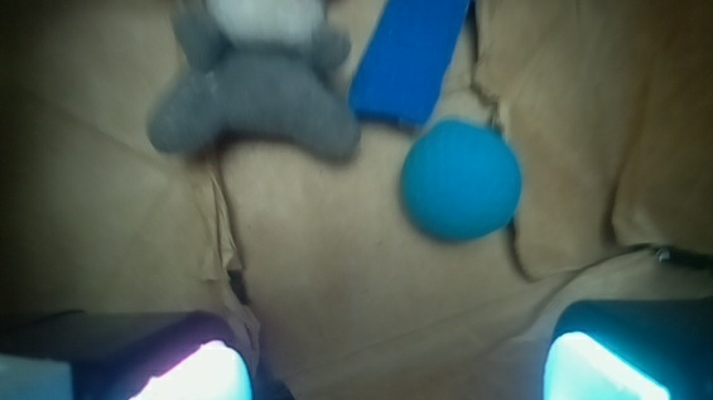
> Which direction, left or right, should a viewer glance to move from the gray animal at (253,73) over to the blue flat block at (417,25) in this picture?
right
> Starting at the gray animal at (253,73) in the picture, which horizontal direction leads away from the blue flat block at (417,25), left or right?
left
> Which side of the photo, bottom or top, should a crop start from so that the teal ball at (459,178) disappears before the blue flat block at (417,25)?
bottom
